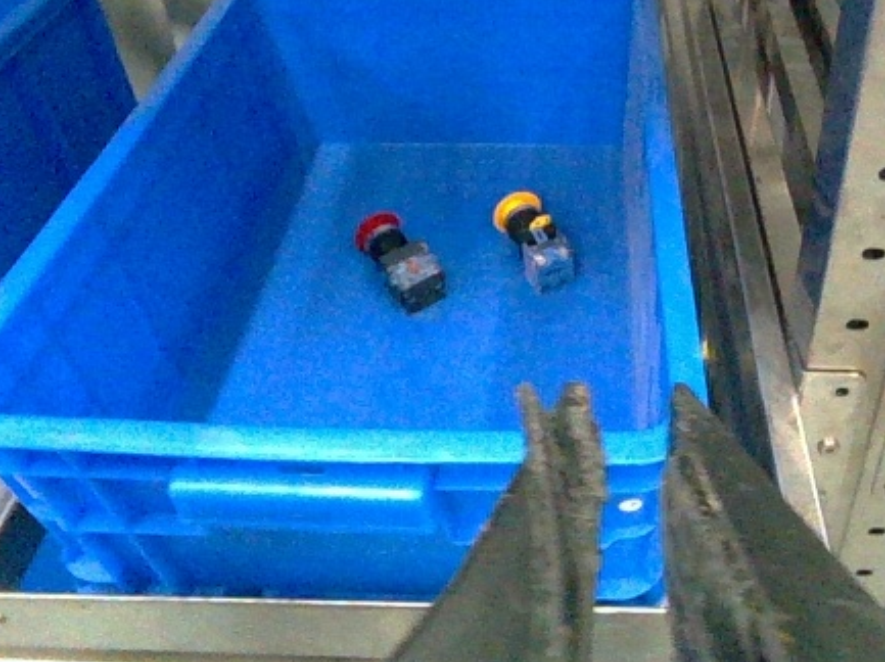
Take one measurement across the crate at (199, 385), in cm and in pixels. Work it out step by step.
True size ≈ 33.1 cm
Edges: (4, 281), (689, 288)
Size in the image = √((689 − 4)² + (288 − 281)²) = 685 px
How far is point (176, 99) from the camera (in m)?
0.547
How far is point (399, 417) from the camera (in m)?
0.531
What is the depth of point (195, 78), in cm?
57.6
